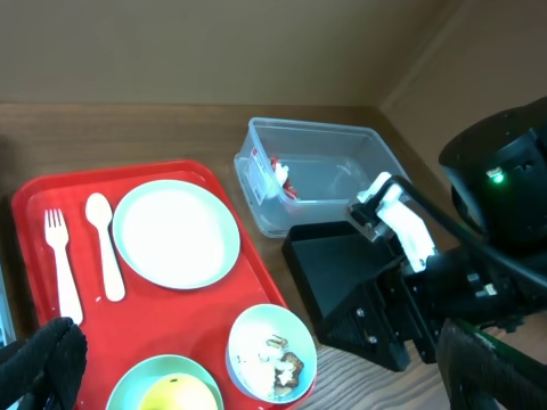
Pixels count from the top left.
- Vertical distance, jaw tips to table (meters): 0.381
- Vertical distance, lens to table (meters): 0.469
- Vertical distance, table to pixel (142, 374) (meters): 0.035
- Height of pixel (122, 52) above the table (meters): 0.104
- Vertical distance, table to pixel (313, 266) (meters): 0.000
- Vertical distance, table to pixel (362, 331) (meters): 0.250
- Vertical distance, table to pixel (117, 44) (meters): 0.118
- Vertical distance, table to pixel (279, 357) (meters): 0.018
